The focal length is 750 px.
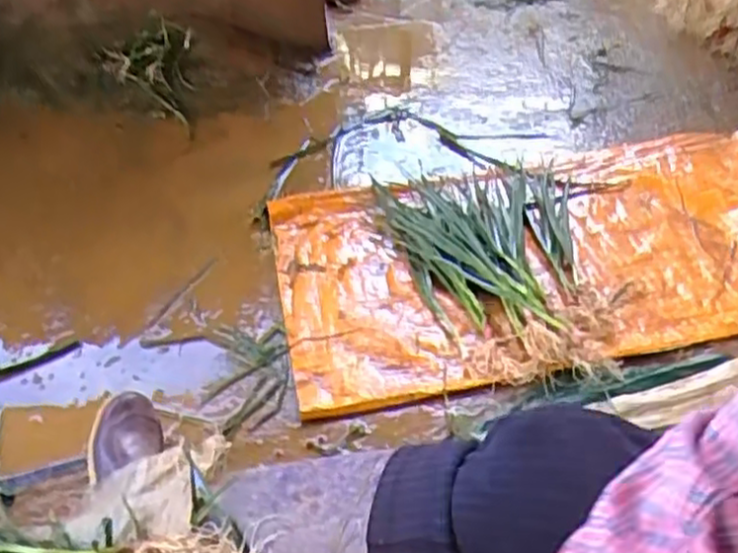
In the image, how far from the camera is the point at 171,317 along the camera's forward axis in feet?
3.45

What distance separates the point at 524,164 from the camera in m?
1.33

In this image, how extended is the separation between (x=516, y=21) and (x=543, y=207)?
2.823 feet

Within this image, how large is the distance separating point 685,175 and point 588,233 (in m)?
0.21

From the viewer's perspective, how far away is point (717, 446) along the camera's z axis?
0.34 meters

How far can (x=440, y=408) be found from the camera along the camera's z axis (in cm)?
87.5

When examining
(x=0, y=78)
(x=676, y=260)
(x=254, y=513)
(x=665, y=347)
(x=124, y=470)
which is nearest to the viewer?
(x=254, y=513)

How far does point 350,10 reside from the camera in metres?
2.14

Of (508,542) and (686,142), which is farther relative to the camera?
(686,142)

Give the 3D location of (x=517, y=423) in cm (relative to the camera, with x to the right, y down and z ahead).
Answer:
(9.8, 9.7, 49.4)

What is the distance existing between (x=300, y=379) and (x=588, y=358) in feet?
1.16

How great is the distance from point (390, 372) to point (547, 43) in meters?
1.16

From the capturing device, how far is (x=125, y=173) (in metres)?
1.46

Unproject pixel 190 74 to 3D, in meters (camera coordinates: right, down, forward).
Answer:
(-0.393, -0.445, 1.682)

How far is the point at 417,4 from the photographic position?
2177 mm

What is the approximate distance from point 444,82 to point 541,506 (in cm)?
130.5

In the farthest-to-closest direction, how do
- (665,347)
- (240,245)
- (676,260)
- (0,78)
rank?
(0,78) → (240,245) → (676,260) → (665,347)

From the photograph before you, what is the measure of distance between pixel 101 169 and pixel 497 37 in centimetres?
98.8

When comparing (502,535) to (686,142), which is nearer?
(502,535)

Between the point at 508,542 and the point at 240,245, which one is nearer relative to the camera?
the point at 508,542

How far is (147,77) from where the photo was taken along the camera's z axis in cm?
171.0

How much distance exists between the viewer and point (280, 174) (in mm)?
1340

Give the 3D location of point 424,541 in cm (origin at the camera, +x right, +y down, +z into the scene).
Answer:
(3.7, 17.9, 50.5)
